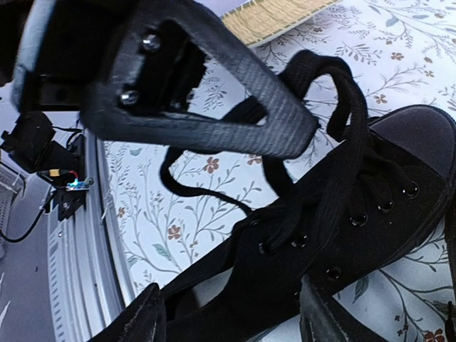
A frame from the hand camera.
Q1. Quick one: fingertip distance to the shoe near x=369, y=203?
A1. 8.4 centimeters

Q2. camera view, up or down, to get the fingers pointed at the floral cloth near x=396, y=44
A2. Up

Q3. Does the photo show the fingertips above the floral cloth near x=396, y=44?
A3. No

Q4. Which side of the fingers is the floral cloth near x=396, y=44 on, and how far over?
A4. 20.6 centimeters to the right

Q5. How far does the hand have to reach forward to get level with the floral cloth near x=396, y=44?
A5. 20.3 centimeters

